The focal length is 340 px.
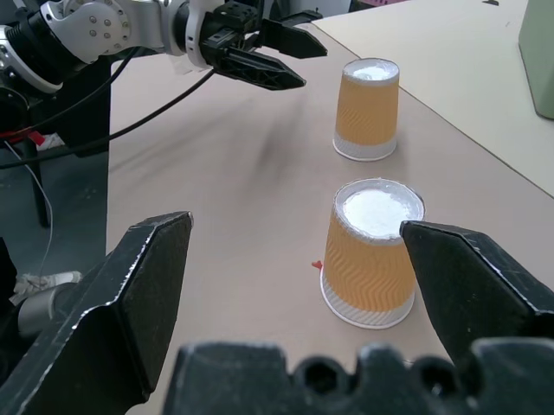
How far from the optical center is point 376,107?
0.32 m

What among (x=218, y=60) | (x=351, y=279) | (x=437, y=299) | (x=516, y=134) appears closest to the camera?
(x=437, y=299)

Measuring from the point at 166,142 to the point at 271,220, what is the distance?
0.19m

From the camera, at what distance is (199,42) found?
1.009 ft

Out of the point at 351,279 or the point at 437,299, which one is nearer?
the point at 437,299

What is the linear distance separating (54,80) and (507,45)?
63.8cm

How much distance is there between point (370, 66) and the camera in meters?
0.33

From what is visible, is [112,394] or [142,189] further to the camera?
[142,189]

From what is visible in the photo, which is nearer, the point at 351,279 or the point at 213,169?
the point at 351,279

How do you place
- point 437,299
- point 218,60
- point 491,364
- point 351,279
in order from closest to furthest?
point 491,364 < point 437,299 < point 351,279 < point 218,60

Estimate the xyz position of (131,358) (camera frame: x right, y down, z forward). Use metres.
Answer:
(-0.026, 0.028, 0.062)

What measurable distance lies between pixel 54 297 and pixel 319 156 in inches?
13.81

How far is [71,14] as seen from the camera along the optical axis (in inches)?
11.60

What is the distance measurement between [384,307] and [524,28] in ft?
1.58

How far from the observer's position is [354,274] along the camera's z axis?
0.21 m

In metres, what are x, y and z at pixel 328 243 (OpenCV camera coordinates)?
(0.038, 0.024, 0.230)

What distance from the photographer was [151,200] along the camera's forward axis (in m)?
0.34

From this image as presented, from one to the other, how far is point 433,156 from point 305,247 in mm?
183

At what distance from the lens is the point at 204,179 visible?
363mm

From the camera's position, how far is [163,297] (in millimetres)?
75

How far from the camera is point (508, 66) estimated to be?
490 mm

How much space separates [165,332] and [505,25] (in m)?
0.76

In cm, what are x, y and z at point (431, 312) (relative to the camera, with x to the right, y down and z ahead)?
(4.0, 2.7, 8.6)
